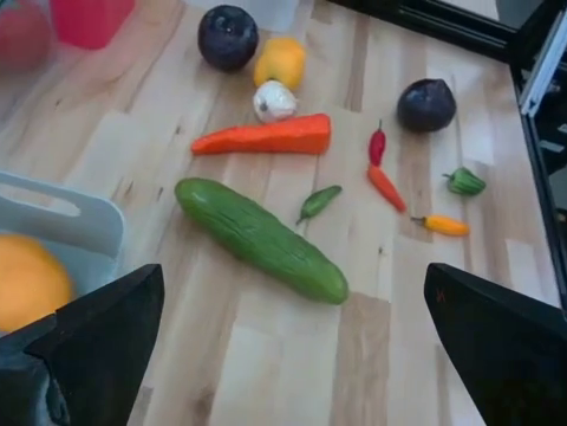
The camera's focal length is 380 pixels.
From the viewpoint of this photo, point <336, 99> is 466 mm away.
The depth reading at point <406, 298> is 355 mm.
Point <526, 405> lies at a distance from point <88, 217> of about 257 mm.
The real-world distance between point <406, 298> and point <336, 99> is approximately 246 mm.
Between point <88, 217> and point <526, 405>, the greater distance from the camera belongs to point <88, 217>.
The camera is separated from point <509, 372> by 79 mm.
